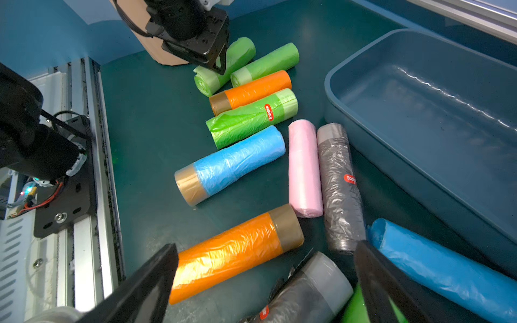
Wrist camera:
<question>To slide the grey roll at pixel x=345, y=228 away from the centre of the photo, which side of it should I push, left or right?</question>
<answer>left</answer>
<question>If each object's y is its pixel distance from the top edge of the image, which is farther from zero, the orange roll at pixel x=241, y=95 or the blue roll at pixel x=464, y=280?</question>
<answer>the blue roll</answer>
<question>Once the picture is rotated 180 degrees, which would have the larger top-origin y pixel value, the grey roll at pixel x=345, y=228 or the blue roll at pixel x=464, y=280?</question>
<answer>the grey roll</answer>
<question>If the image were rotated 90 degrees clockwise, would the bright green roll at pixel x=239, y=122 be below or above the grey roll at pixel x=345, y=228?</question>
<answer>above</answer>
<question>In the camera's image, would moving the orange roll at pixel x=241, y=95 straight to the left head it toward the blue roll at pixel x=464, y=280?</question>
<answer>no</answer>
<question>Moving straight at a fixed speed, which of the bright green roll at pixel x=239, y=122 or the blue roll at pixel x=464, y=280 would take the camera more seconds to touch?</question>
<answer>the bright green roll</answer>
